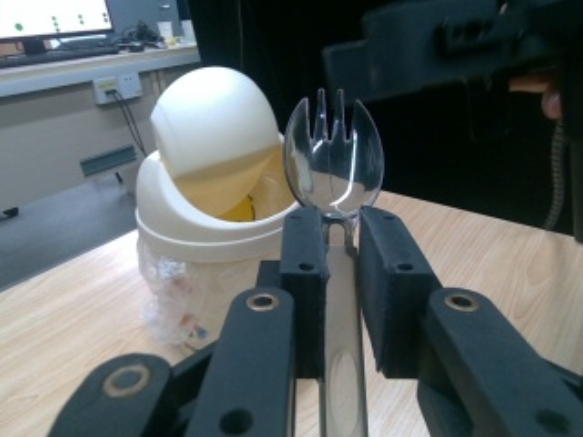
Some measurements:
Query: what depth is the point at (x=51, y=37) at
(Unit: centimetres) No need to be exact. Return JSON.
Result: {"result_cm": 152}
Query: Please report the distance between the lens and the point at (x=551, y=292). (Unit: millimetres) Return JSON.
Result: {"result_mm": 379}
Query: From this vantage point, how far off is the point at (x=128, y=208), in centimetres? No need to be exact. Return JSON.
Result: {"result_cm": 192}
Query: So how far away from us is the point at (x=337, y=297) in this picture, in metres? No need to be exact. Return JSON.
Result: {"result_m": 0.09}
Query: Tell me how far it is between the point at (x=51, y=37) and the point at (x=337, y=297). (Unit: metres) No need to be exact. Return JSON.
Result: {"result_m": 1.85}
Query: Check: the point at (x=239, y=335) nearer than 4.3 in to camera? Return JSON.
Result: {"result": true}
